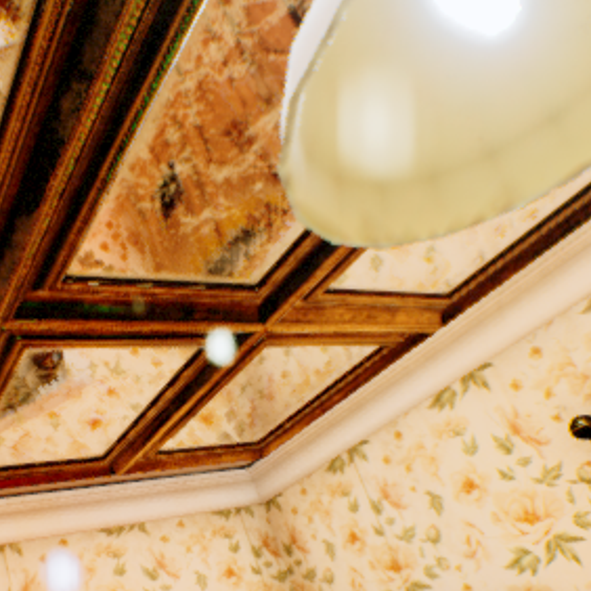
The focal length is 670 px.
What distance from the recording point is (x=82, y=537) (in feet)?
11.2

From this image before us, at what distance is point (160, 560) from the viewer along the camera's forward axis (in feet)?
11.8

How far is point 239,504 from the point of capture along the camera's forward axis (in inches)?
163

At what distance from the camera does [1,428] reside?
2.49 metres

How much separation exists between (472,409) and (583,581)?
85cm

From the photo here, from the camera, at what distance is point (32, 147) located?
1458 millimetres

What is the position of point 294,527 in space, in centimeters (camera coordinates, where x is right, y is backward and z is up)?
(0, -408, -144)

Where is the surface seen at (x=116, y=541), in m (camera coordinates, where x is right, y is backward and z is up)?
(-1.00, -3.50, -1.38)

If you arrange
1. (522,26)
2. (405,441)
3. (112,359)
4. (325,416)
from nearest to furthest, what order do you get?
(522,26) < (112,359) < (405,441) < (325,416)

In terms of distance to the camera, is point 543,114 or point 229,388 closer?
point 543,114

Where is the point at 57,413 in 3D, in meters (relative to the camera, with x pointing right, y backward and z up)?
(-0.96, -2.57, -0.47)

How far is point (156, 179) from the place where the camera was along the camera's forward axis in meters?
1.72

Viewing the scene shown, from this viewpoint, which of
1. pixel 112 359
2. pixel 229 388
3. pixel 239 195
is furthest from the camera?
pixel 229 388

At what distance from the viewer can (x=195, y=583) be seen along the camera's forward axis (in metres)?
3.65

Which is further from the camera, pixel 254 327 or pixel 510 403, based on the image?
pixel 510 403

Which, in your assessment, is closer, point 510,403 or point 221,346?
point 221,346

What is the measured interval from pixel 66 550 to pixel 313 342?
178cm

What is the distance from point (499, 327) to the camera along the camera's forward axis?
10.4 feet

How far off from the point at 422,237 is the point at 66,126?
2.74 ft

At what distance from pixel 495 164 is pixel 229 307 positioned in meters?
1.49

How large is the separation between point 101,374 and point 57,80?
1.31 metres

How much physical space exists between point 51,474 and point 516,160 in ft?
8.98

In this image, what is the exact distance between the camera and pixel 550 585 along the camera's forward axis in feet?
9.63
